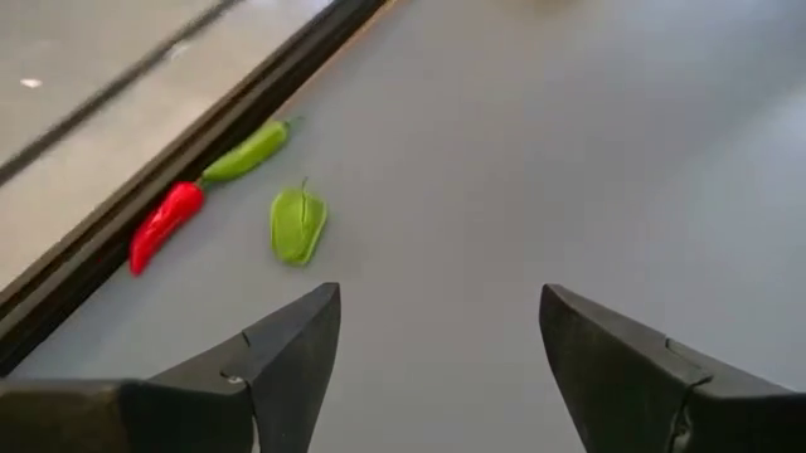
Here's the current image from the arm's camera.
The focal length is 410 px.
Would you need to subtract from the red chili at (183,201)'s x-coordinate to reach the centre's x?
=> no
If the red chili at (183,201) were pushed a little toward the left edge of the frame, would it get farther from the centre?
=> yes
